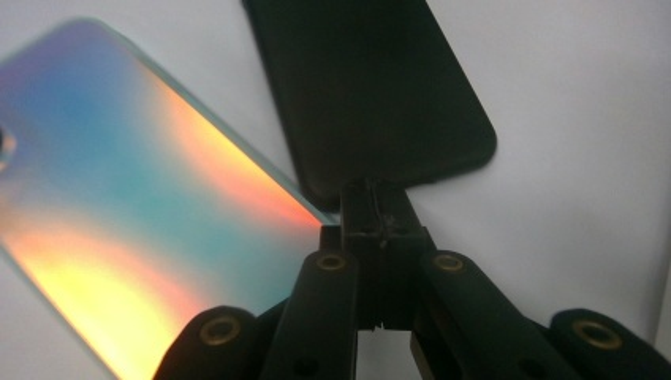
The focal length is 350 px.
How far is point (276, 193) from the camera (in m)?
0.122
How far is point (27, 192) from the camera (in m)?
0.115
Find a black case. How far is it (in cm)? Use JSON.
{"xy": [383, 116], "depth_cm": 12.7}
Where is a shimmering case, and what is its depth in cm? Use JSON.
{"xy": [157, 231], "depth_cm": 11.5}
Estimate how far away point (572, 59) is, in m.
0.155
